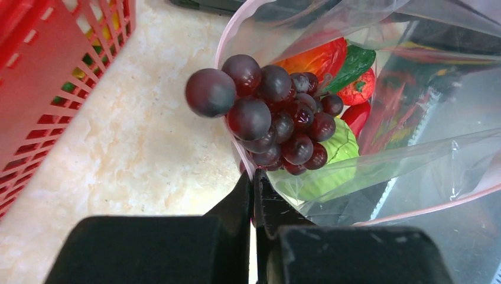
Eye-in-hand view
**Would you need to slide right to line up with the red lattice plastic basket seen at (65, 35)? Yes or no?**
No.

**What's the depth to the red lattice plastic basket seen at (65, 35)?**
About 164 millimetres.

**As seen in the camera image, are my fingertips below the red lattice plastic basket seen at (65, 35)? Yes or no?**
Yes.

